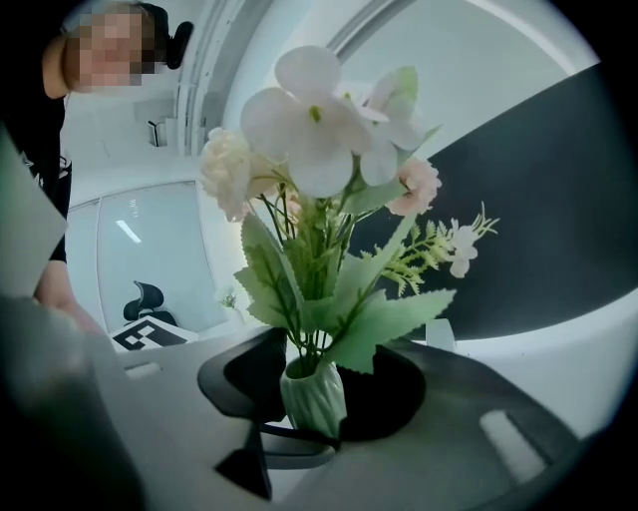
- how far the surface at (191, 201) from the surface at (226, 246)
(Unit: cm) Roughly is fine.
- I get 68 centimetres.
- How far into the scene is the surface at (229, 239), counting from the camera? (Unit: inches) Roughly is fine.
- Close to 56 inches.
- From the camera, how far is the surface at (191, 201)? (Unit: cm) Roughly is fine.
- Close to 132 centimetres.
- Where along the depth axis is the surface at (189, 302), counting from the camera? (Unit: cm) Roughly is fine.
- The camera is 112 centimetres from the surface at (189, 302).
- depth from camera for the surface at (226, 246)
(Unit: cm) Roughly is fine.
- It's roughly 139 centimetres from the lens.
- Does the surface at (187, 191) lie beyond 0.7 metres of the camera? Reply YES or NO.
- YES.
